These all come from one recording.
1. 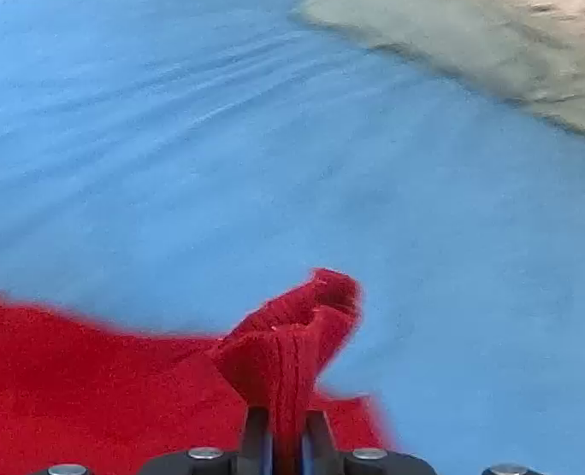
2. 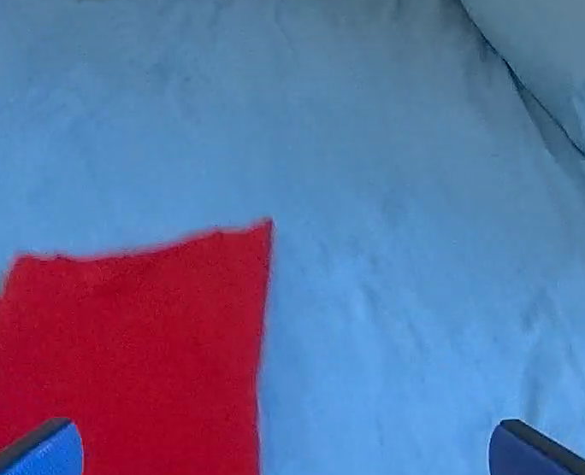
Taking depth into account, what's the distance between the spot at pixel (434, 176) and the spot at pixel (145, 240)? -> 13.5 inches
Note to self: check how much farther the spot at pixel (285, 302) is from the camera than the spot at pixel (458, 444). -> 5.1 inches
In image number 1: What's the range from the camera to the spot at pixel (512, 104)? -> 42.3 inches
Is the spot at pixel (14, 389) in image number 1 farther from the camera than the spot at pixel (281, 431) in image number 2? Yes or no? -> no
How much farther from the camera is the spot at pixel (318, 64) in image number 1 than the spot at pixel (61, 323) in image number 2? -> 18.5 inches
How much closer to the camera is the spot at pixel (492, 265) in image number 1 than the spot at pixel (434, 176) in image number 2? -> 6.7 inches
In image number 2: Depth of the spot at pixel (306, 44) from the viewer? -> 45.5 inches
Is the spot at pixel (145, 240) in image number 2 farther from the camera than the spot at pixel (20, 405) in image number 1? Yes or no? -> yes
